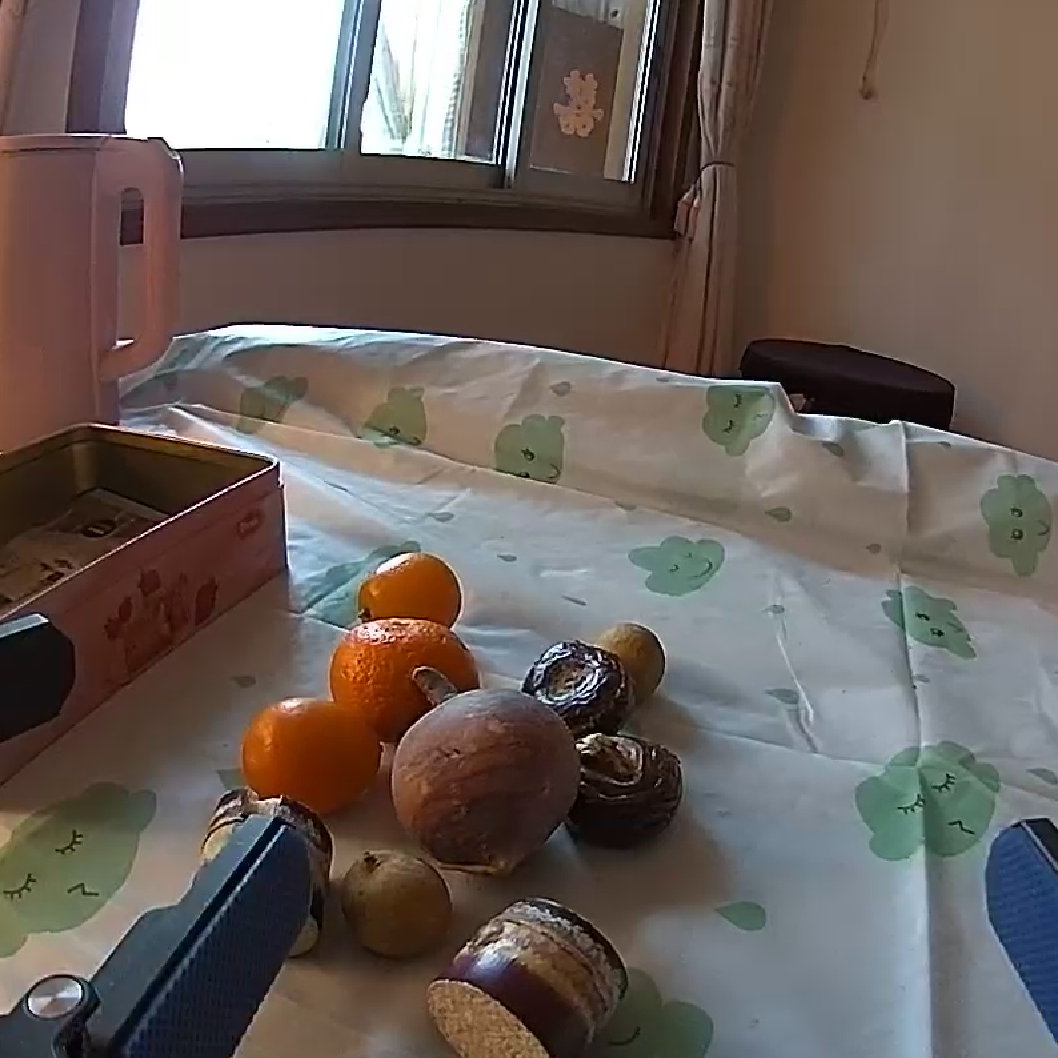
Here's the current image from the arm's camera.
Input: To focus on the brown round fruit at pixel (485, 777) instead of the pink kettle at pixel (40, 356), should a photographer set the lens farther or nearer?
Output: nearer
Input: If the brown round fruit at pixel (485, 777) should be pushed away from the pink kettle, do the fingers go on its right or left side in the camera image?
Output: left
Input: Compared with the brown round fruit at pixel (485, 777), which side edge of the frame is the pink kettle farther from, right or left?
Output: right
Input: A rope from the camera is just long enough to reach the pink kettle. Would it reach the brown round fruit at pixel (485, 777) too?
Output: yes
